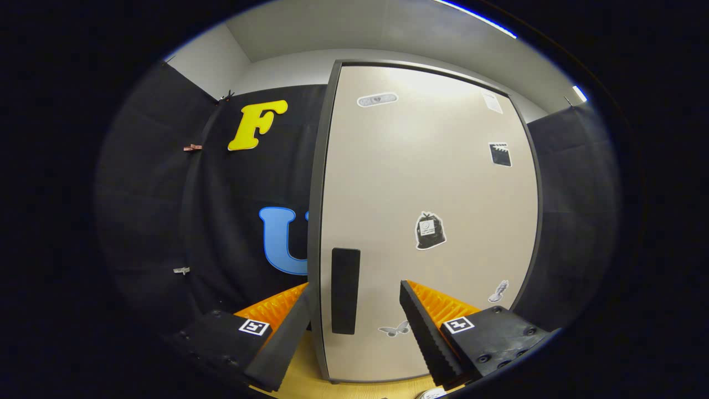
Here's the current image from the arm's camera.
**Question:** Let me know the depth of point (411, 232). Report lengths in cm.
**Answer:** 20.7 cm.

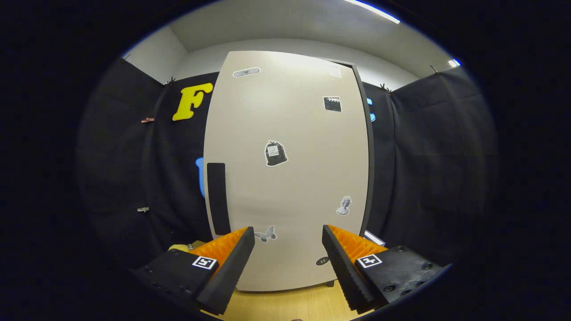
**Question:** Let me know the depth of point (271, 130). Report lengths in cm.
**Answer:** 26.8 cm.

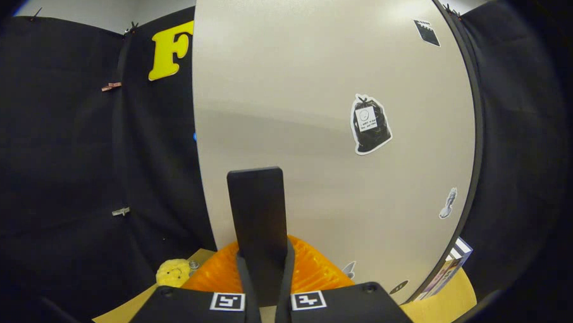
**Question:** Let me know the depth of point (190, 22). Report lengths in cm.
**Answer:** 65.9 cm.

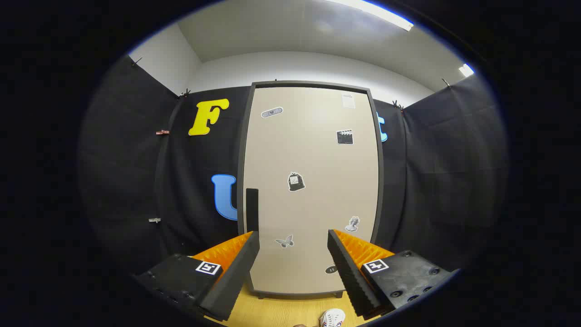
**Question:** Let me know the depth of the dark upright handle at (252, 210). Report lengths in cm.
**Answer:** 34.5 cm.

